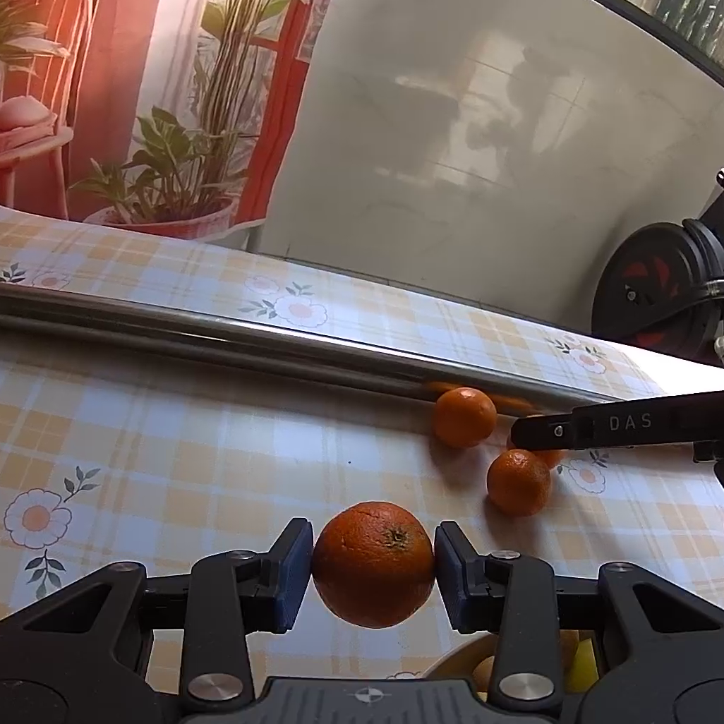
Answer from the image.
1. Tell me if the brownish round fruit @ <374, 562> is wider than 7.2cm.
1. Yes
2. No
2.
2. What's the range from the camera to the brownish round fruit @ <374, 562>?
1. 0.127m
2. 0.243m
1.
